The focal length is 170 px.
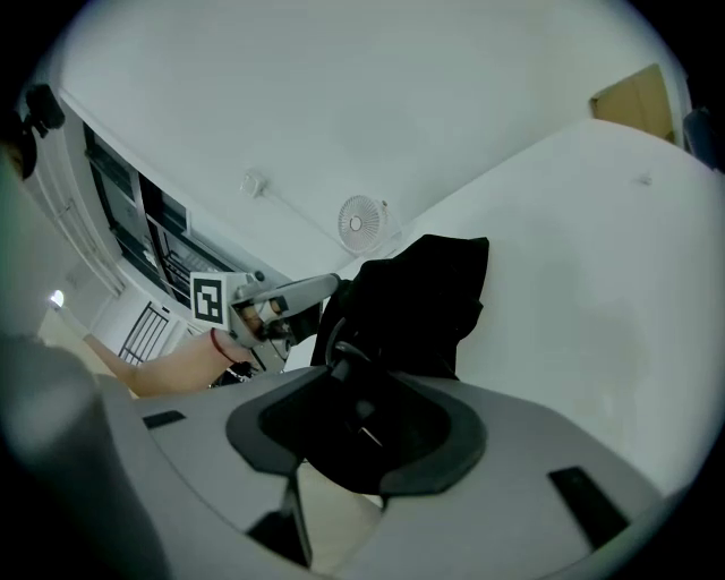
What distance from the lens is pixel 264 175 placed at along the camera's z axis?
518 mm

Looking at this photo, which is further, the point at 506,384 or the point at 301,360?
the point at 301,360

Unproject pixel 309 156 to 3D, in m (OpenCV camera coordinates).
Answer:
(-0.160, -0.412, 0.461)

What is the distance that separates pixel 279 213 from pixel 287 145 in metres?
0.272

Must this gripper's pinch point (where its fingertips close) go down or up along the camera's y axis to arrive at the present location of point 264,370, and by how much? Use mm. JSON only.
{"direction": "down", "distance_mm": 61}

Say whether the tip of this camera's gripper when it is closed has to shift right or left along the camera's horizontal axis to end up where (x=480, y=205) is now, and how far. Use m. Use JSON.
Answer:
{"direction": "right", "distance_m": 0.247}

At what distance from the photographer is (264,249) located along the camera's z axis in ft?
2.594

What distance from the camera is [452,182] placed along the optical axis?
1.487ft

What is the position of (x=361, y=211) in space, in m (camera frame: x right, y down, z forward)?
(0.005, -0.188, 0.412)

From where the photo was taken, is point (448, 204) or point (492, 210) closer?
point (492, 210)

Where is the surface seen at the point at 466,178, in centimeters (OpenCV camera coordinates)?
(33.0, -33.5, 43.2)

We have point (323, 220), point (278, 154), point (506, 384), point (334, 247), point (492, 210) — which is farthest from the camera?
point (334, 247)

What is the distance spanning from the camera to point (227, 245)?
135.0 centimetres

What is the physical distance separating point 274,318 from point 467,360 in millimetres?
232

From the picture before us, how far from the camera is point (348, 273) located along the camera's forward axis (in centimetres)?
65.7

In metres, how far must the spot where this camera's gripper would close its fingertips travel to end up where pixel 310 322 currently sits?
0.148

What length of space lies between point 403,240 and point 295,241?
51.1 centimetres

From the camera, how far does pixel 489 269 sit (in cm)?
20.8

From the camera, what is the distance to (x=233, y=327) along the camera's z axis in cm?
16.7

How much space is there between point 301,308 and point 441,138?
55.9 cm

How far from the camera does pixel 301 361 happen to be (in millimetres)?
555

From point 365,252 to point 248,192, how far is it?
1.796ft

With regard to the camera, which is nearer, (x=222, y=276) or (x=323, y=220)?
(x=222, y=276)

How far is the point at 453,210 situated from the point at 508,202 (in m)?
0.129

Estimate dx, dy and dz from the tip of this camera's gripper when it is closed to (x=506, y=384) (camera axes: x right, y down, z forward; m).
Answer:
(0.152, 0.045, 0.018)

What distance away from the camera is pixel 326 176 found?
0.506 m

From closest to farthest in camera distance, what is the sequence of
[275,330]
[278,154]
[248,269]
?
[275,330]
[278,154]
[248,269]
